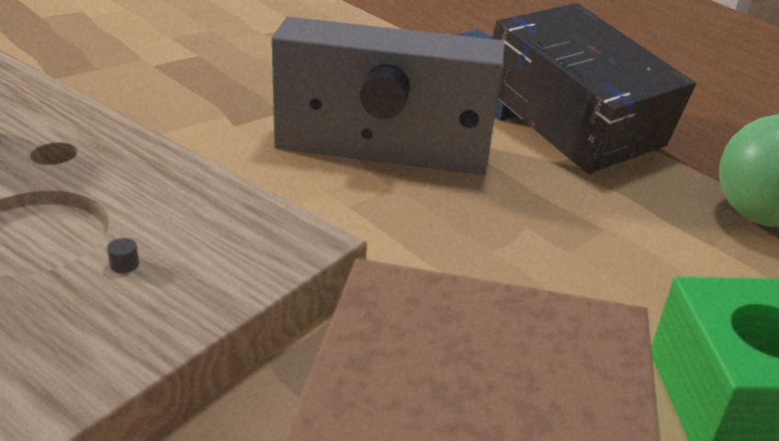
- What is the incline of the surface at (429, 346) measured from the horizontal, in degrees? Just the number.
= 0
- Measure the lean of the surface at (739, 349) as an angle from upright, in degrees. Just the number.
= 90
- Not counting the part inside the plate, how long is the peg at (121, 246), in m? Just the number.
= 0.007
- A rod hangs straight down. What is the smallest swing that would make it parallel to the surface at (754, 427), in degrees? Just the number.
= 0
